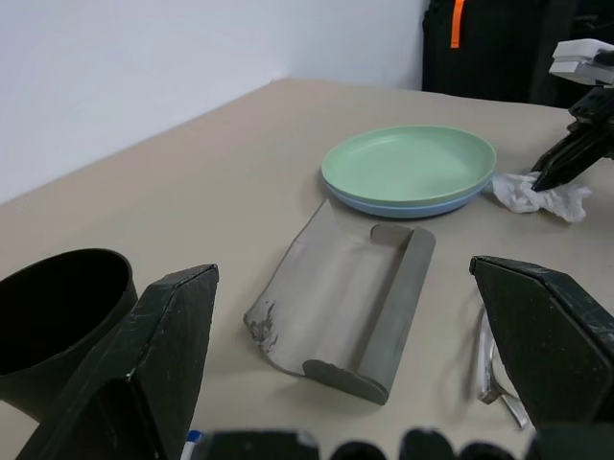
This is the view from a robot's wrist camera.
What's the depth to point x=436, y=188 in cm? No need to be exact. About 38 centimetres.
Depth to point x=117, y=219, please. Report lengths in cm. No need to be exact. About 42 centimetres.
Can you tell how far point x=267, y=72 is from the camera in cm? No need to be exact. About 78 centimetres.
Estimate the distance between the camera and point x=222, y=255. Report lengths in cm. No need to be exact. About 35 centimetres.
Distance of point x=237, y=157 from the lens in cm? No need to be exact. About 50 centimetres.
Please estimate how far point x=436, y=188 lies from point x=117, y=219. Report lengths in cm. No need to be exact. About 34 centimetres.
How much is the distance from point x=237, y=157 to point x=502, y=194 in cm? No need to be exact. About 32 centimetres.
